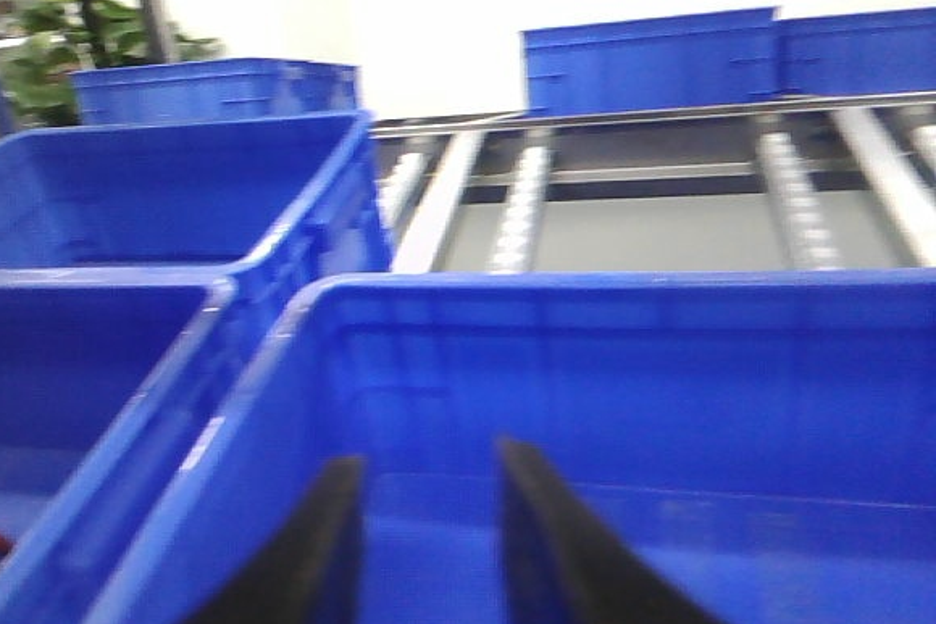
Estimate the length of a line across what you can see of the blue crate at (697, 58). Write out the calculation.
Real size ~ 41.7 cm
Opposite edges: (529, 73), (776, 53)
Size in the image = sqrt((776 - 529)**2 + (73 - 53)**2) = 248 px
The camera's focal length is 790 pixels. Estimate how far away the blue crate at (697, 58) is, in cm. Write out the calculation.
Distance from the camera = focal length * real size / size in the image = 790 * 41.7 / 248 = 132.8 cm
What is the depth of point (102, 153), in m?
0.875
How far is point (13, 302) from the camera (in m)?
0.563
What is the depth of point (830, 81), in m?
1.655
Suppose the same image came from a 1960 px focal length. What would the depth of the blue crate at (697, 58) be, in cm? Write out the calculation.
Distance from the camera = focal length * real size / size in the image = 1960 * 41.7 / 248 = 329.6 cm
